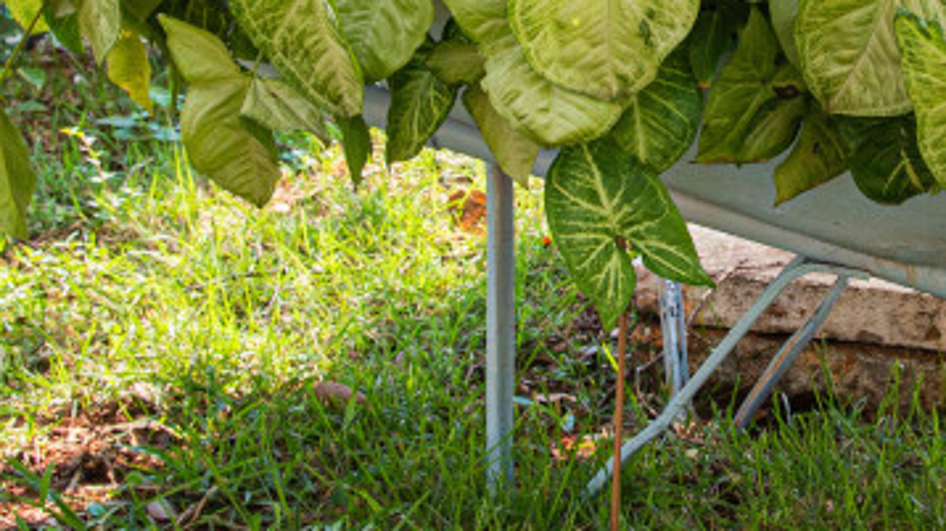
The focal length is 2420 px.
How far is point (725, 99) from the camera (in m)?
1.594
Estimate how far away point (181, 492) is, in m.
2.195
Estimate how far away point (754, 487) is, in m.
2.123
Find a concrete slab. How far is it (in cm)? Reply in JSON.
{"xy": [907, 328], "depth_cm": 234.0}
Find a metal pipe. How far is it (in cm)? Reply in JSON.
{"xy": [500, 326], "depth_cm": 204.5}
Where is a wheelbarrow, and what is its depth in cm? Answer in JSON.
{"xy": [939, 265], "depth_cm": 173.2}
